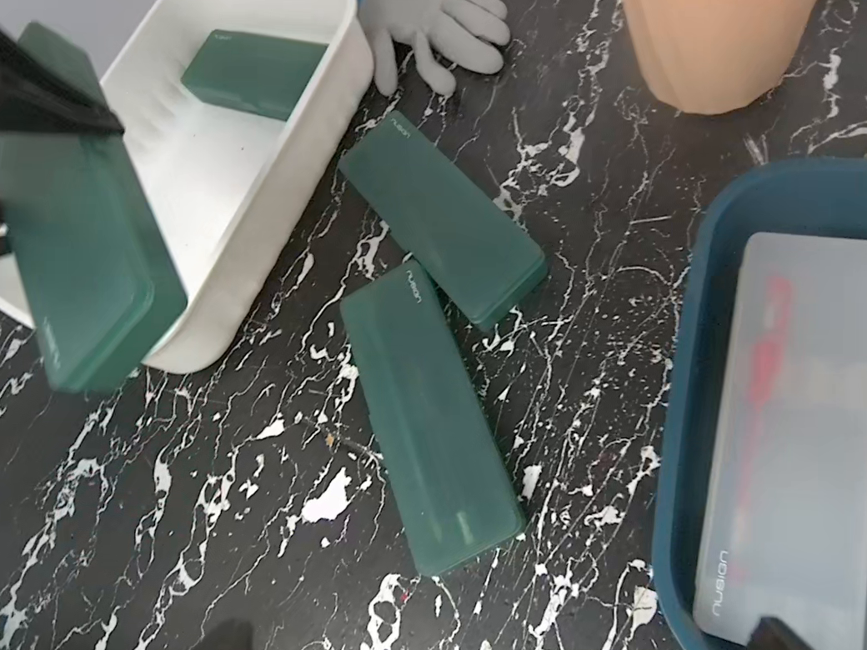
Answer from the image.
How far to the left or right of where the gripper is pointing is the blue tub @ (866, 199)? (in mm)
192 millimetres to the right
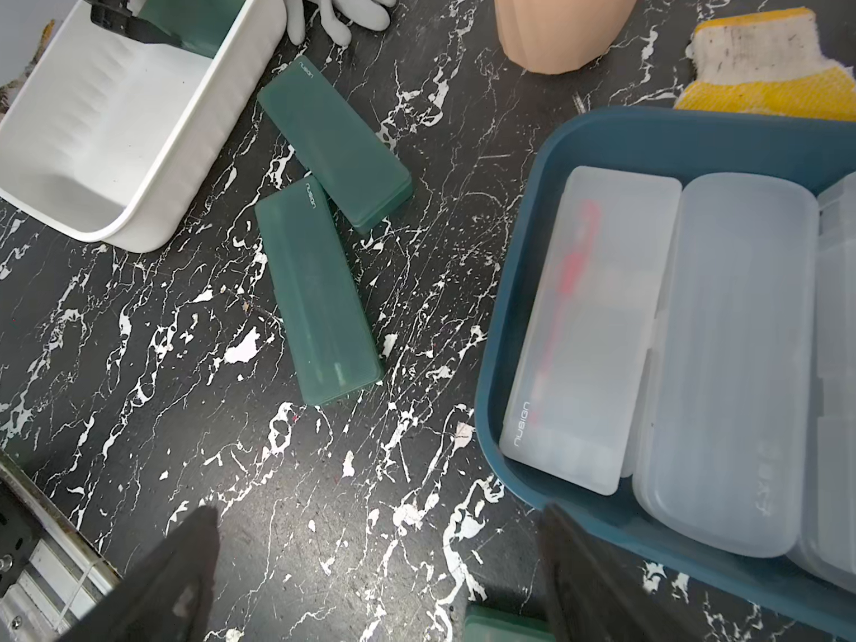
How far to the left or right of where the gripper is pointing is the dark teal-blue plastic tub @ (682, 144)? (in mm)
200 millimetres to the right
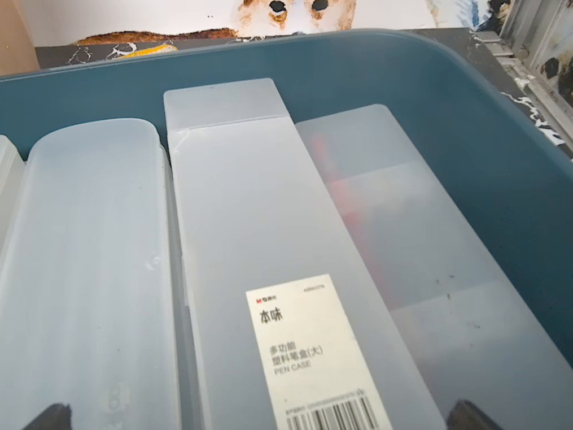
How far to the left or right of where the gripper is pointing is the barcode label @ (331, 417)? (in mm)
20 millimetres to the right
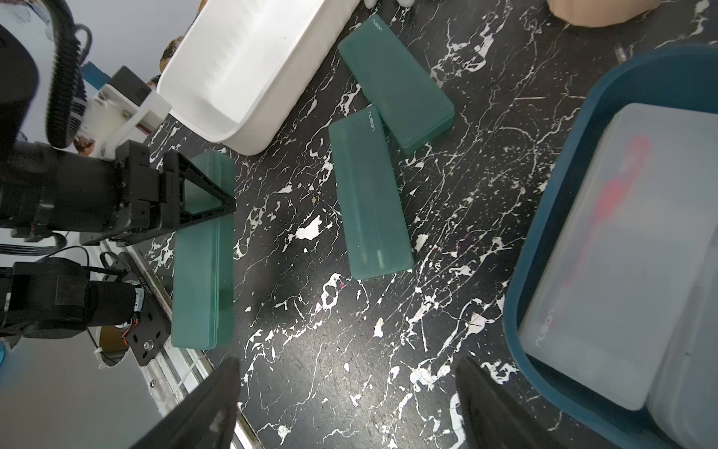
How far to the left or right of where the gripper is pointing is the blue tub @ (639, 78)? (in mm)
214 millimetres to the right
